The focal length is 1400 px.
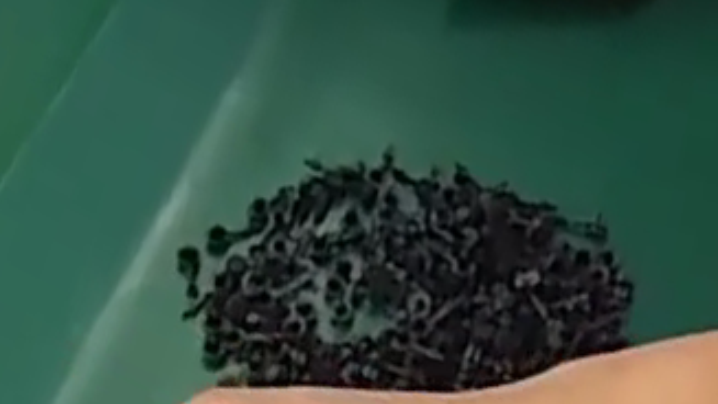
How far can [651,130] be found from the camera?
0.49 meters

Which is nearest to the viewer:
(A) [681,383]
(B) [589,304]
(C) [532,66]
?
(A) [681,383]

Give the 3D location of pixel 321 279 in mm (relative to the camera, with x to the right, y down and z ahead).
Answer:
(-11, 22, 403)

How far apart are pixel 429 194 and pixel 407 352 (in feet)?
0.19

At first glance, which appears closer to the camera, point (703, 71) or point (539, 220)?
point (539, 220)

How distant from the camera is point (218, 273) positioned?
0.40 metres

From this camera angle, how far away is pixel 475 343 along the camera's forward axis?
38.1cm

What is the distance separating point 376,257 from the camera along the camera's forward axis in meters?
0.41

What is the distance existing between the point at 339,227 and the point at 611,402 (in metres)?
0.16

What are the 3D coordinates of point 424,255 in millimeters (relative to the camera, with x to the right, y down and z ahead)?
(19, 15, 402)

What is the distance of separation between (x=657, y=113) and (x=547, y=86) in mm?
40

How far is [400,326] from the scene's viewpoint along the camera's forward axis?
15.26 inches

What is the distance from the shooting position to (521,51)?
1.572ft

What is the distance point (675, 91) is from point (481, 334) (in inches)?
5.91

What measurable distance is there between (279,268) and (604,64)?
149 mm

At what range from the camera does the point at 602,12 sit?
0.48 m

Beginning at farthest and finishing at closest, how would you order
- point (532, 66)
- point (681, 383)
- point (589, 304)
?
point (532, 66) → point (589, 304) → point (681, 383)

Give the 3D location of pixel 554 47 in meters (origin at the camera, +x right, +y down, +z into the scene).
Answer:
(0.067, -0.053, 0.479)

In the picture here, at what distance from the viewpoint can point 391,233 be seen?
0.41 meters

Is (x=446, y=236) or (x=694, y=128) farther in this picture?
(x=694, y=128)

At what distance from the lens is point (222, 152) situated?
428 millimetres

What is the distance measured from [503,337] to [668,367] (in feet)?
0.32

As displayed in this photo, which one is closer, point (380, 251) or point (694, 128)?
point (380, 251)
